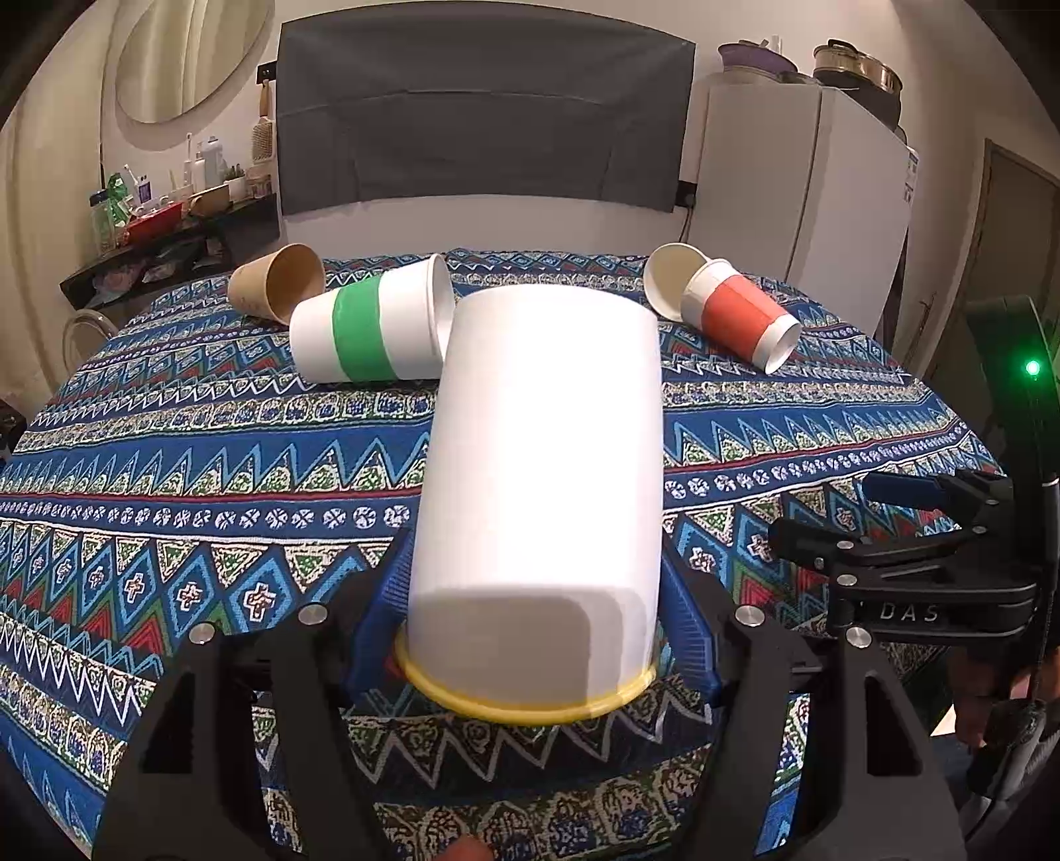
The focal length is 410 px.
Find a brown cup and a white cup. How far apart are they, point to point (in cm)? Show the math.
Brown cup: pixel (279, 282), depth ≈ 30.0 cm
White cup: pixel (544, 464), depth ≈ 8.8 cm
Difference across the image ≈ 26.8 cm
Depth difference = 30.0 - 8.8 = 21.2 cm
Distance = √(difference across the image² + depth difference²) = √(26.8² + 21.2²) = 34.2 cm
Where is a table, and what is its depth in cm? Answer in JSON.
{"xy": [199, 477], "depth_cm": 16.3}
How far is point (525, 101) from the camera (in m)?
0.82
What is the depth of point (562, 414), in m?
0.09
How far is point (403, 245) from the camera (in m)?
1.03
